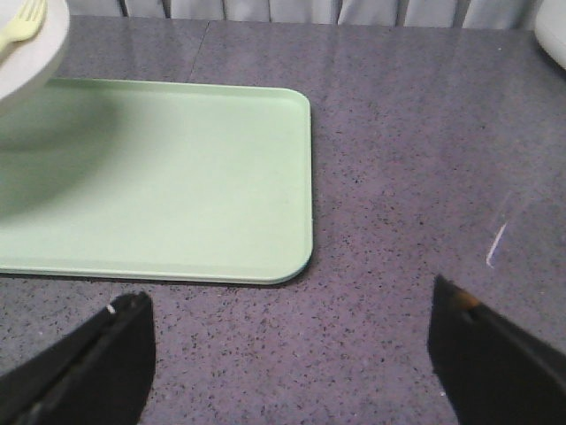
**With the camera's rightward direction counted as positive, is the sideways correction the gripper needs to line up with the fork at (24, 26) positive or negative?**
negative

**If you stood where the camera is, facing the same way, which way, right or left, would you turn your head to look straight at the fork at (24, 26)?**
left

